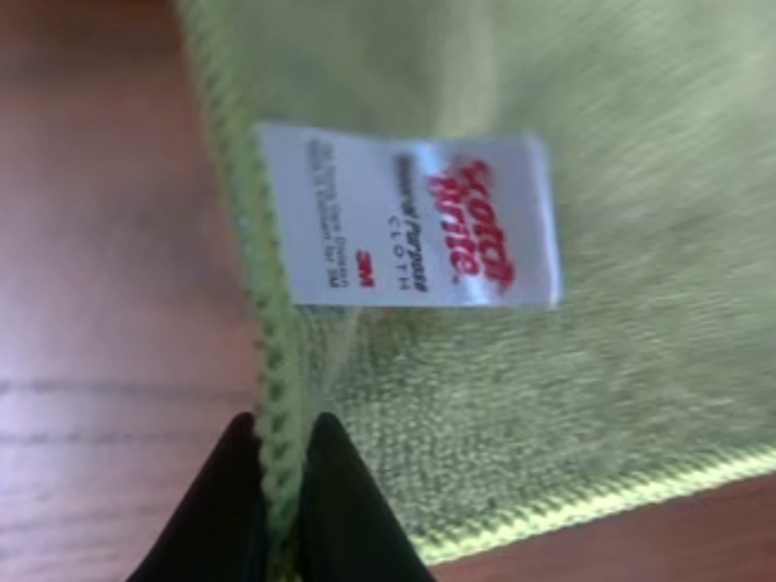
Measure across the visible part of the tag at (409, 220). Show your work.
True span ≈ 3.2 cm
Edges: (409, 140), (409, 305)
Span in the image = 305 - 140 = 165 px
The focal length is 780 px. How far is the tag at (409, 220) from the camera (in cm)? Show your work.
Distance = focal length × true span / span in the image = 780 × 3.2 / 165 = 15.1 cm
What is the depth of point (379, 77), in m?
0.147
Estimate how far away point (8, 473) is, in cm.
17.5
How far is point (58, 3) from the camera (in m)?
0.150
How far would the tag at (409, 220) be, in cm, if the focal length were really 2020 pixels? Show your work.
Distance = focal length × true span / span in the image = 2020 × 3.2 / 165 = 39.2 cm
